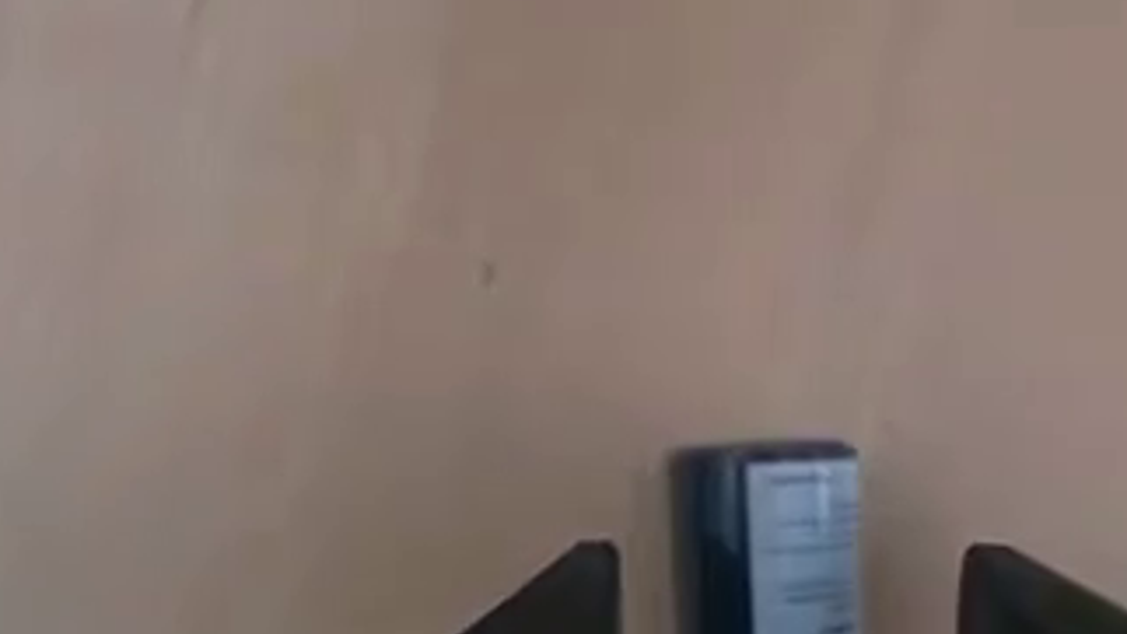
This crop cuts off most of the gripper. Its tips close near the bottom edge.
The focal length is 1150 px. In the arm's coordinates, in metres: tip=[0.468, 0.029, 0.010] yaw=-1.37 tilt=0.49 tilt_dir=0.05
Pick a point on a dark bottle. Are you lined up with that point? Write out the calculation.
Dark bottle: pixel (761, 593)
Going straight down, the gripper lands at: (782, 628)
Gap right in the picture ≈ -0.001 m
Gap up in the picture ≈ 0.003 m
Picture right, in the arm's axes = (cos(yaw), sin(yaw)) = (cos(-1.37), sin(-1.37)) = (0.199, -0.980)
Picture up, in the arm's axes = (-sin(yaw), cos(yaw)) = (0.980, 0.199)
Move = gap right · picture right + gap up · picture up = -0.001 · (0.199, -0.980) + 0.003 · (0.980, 0.199) = (0.003, 0.002) m
New position = tip + move = (0.468, 0.029) + (0.003, 0.002) = (0.471, 0.031) m
Length of the move = √(0.003² + 0.002²) = 0.004 m
Lined up (within 0.02 m)? 0.004 < 0.02, so yes
